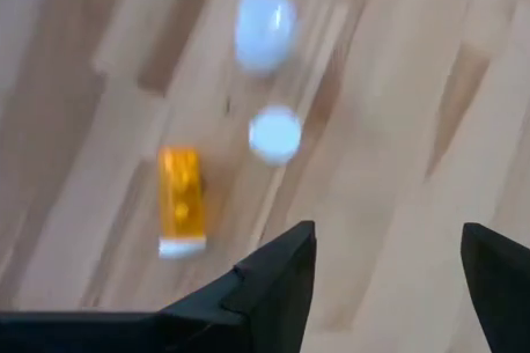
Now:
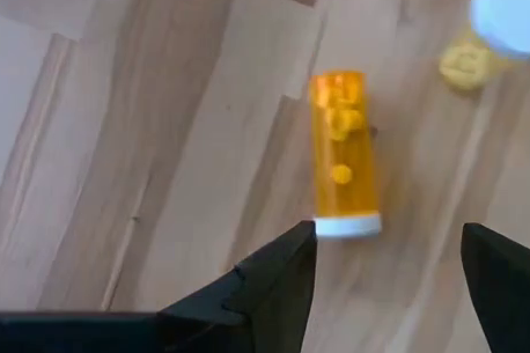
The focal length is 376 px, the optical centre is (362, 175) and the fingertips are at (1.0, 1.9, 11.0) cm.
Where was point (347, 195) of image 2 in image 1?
[183, 225]
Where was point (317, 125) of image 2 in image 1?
[165, 180]
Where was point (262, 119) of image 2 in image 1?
[124, 174]
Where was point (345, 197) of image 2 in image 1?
[181, 226]
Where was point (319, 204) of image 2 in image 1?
[164, 231]
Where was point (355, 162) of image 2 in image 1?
[190, 205]
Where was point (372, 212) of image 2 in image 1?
[200, 236]
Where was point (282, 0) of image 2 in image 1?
[141, 92]
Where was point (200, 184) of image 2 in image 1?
[73, 219]
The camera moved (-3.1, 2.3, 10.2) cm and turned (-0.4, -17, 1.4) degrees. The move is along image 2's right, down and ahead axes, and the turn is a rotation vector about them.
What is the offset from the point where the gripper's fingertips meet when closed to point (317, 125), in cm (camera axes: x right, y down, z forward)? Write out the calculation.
Same point in image 1: (165, 180)
Lens distortion: small
Without the rotation = (165, 180) rotated by (0.4, 17, -1.4) degrees = (291, 180)
Parallax in y = 180 - 125 = 55 px
Pixels from centre = 180 - 175 = 5 px
Depth = (focal length * move down - pixels from centre * move ahead) / parallax = (376 * 2.3 - 5 * 10.2) / 55 = (864.8 - 51) / 55 = 813.8 / 55 = 14.8 cm
Right of the camera = (x - centre x) * depth / focal length = (317 - 362) * 14.8 / 376 = -1.8 cm
Down from the camera = (y - centre y) * depth / focal length = (125 - 175) * 14.8 / 376 = -2.0 cm
From the fingertips = (right, down, depth) - fingertips = (-1.8, -2.0, 14.8) - (1.0, 1.9, 11.0) = (-2.8, -3.9, 3.8) cm
Between the fingers? no
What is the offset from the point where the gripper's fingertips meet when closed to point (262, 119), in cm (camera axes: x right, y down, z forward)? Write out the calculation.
Same point in image 1: (124, 174)
Lens distortion: small
Without the rotation = (124, 174) rotated by (0.4, 17, -1.4) degrees = (259, 175)
Parallax in y = 175 - 119 = 56 px
Pixels from centre = 175 - 175 = 0 px
Depth = (focal length * move down - pixels from centre * move ahead) / parallax = (376 * 2.3 - 0 * 10.2) / 56 = (864.8 - 0) / 56 = 864.8 / 56 = 15.4 cm
Right of the camera = (x - centre x) * depth / focal length = (262 - 362) * 15.4 / 376 = -4.1 cm
Down from the camera = (y - centre y) * depth / focal length = (119 - 175) * 15.4 / 376 = -2.3 cm
From the fingertips = (right, down, depth) - fingertips = (-4.1, -2.3, 15.4) - (1.0, 1.9, 11.0) = (-5.1, -4.2, 4.4) cm
Between the fingers? no
